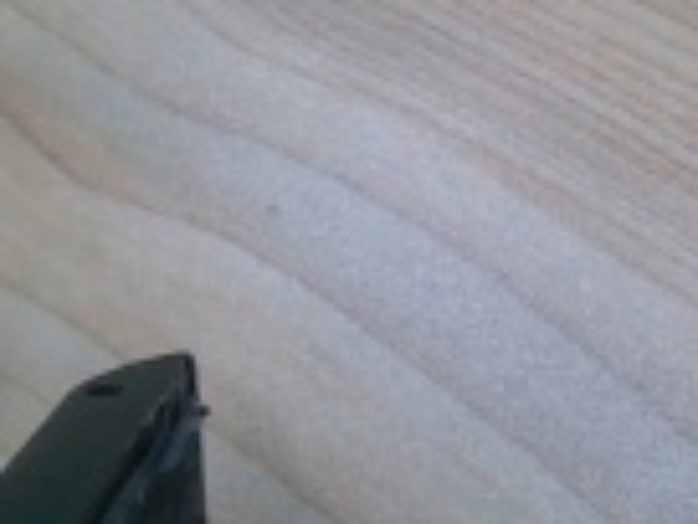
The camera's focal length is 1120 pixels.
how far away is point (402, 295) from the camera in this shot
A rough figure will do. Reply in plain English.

About 12 centimetres from the camera.

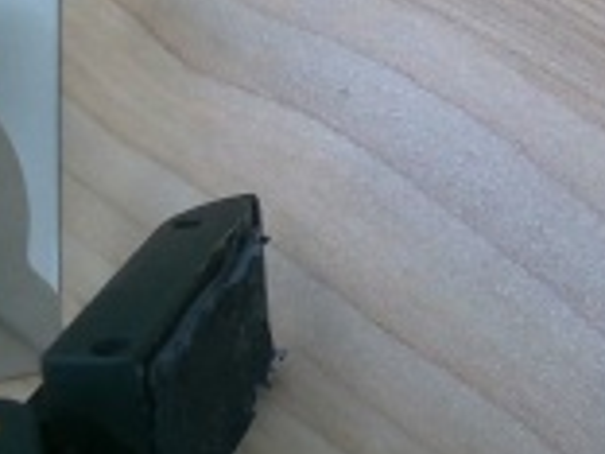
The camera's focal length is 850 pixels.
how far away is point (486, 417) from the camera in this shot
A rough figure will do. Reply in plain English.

About 10 centimetres from the camera.

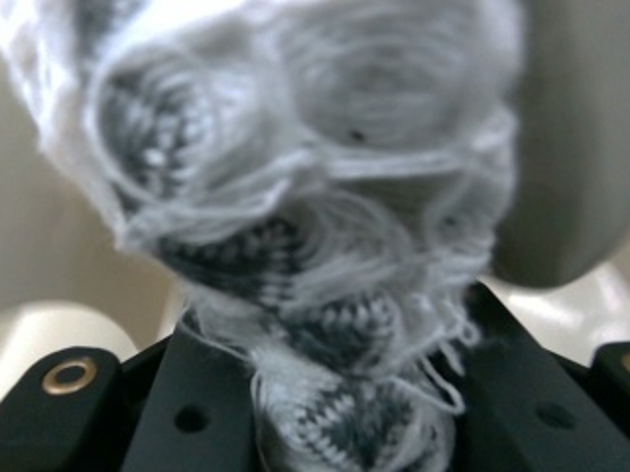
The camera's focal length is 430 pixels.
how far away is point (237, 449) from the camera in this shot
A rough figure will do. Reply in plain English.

About 5 centimetres from the camera.

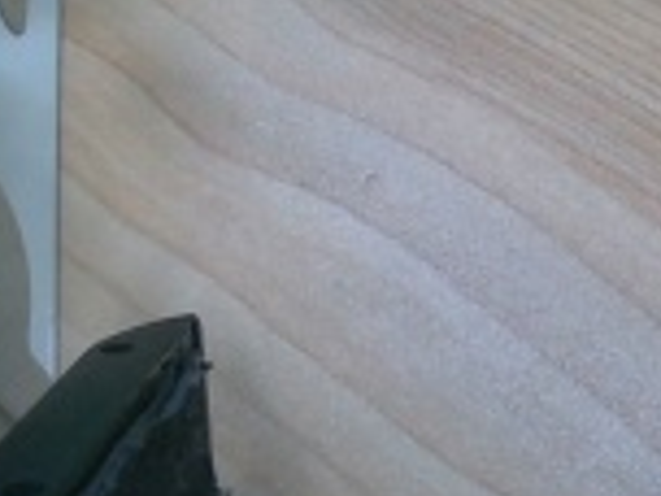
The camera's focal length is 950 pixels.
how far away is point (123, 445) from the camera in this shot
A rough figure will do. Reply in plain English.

About 7 centimetres from the camera.

